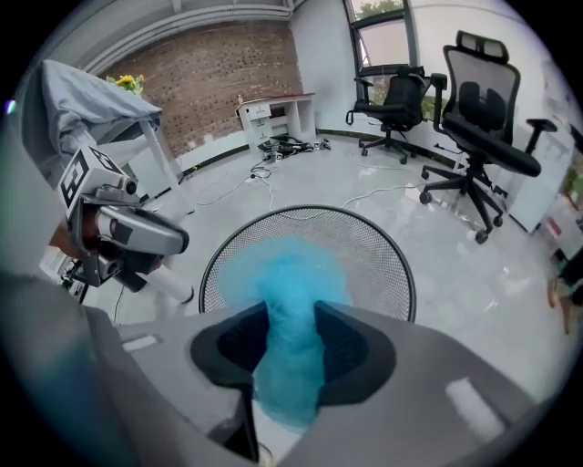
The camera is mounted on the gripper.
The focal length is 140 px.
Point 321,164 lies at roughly 3.6 feet from the camera.
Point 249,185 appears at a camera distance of 3.3 feet.
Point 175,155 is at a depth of 5.7 feet.
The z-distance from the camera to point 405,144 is 4.0 feet.
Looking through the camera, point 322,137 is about 6.8 feet away.
